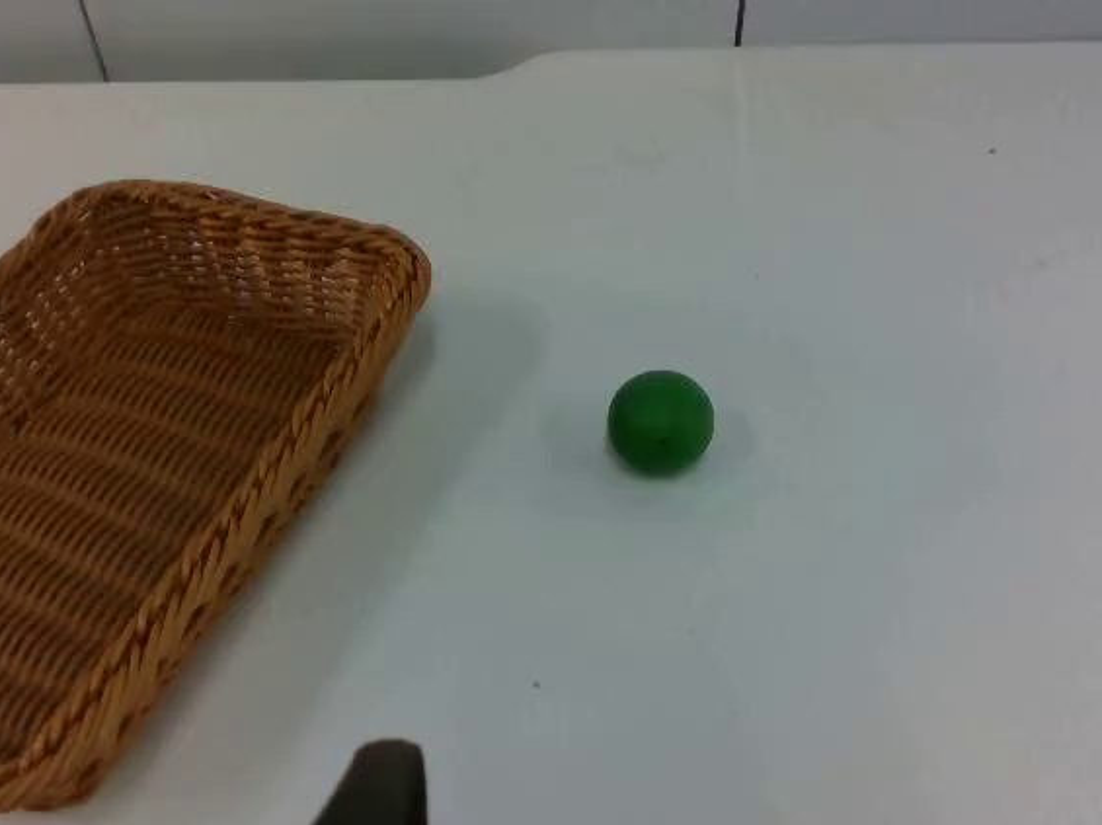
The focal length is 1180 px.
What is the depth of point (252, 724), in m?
0.431
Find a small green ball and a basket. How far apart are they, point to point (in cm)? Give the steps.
Small green ball: pixel (660, 422), depth ≈ 47.7 cm
Basket: pixel (322, 392), depth ≈ 46.0 cm
Offset in the image plane ≈ 13.4 cm
Depth offset = 47.7 − 46.0 = 1.7 cm
Straight-line distance = √(offset in the image plane² + depth offset²) = √(13.4² + 1.7²) = 13.5 cm
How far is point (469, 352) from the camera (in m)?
0.555
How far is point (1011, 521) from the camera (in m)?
0.474
